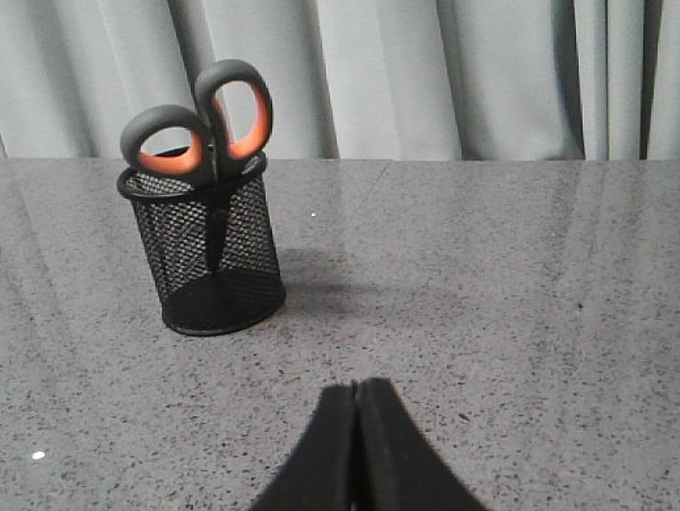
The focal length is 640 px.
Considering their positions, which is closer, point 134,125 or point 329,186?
point 134,125

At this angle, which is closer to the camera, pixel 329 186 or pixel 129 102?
pixel 329 186

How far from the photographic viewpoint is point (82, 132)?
79.6 centimetres

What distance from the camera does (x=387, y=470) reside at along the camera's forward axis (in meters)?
0.08

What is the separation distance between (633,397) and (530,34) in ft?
1.31

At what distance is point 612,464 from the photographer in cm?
27.8

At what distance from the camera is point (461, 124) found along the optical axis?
66.6 cm

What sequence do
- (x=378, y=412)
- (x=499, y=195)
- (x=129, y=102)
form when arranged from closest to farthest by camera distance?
(x=378, y=412) → (x=499, y=195) → (x=129, y=102)

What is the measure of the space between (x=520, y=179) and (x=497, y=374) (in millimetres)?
279

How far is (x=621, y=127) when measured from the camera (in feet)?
1.93

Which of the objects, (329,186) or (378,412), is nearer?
(378,412)

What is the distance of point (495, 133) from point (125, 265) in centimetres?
38.7

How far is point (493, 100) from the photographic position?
2.130 feet

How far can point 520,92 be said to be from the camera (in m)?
0.64

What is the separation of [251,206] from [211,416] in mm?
125

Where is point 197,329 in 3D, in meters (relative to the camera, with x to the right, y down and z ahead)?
(-0.088, 0.046, 0.405)

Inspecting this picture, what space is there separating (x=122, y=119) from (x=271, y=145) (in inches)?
7.53

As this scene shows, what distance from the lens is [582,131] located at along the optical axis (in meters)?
0.63

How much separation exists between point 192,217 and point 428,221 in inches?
8.48

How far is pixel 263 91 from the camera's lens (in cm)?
33.0

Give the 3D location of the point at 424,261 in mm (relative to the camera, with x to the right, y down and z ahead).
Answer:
(61, 4, 461)

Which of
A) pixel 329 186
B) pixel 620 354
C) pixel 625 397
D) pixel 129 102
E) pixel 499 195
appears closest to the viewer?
pixel 625 397

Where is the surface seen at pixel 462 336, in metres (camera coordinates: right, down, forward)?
(0.071, 0.047, 0.373)
